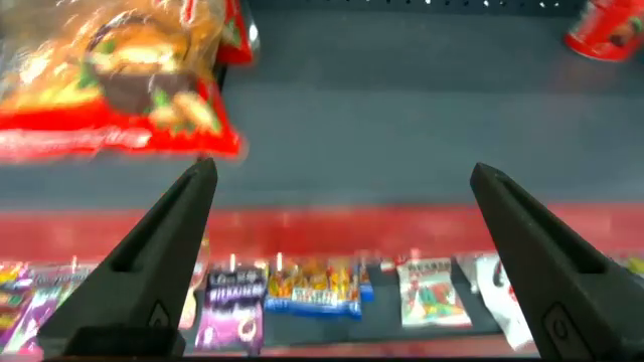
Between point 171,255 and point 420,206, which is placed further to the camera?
point 420,206

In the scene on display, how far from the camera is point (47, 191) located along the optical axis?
201 mm

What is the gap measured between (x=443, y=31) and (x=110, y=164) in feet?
1.092

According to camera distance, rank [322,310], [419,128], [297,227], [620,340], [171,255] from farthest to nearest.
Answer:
[322,310] → [419,128] → [297,227] → [171,255] → [620,340]

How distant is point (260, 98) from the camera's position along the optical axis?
0.270 metres

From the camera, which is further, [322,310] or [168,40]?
[322,310]

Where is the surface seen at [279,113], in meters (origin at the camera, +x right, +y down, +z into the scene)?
(-0.030, -0.057, 0.259)

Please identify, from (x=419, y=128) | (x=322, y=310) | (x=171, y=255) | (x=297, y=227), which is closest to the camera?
(x=171, y=255)

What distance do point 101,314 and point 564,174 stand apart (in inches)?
10.88

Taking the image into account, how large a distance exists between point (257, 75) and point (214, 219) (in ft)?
0.483

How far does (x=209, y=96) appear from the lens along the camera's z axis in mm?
226

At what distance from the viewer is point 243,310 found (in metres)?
0.531

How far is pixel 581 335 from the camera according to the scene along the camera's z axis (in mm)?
72

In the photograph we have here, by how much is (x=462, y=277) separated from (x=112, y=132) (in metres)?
0.576

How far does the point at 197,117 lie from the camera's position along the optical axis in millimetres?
217

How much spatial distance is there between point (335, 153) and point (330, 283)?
1.170 ft

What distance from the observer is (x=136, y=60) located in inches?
7.93

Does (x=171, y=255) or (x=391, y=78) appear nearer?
(x=171, y=255)

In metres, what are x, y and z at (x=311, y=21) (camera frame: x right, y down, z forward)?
(-0.006, -0.173, 0.347)

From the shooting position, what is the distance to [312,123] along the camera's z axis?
25.4cm

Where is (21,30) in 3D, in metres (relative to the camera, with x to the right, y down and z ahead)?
(-0.183, -0.097, 0.208)

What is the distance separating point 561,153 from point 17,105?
0.375m

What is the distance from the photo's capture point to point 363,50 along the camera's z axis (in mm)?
319
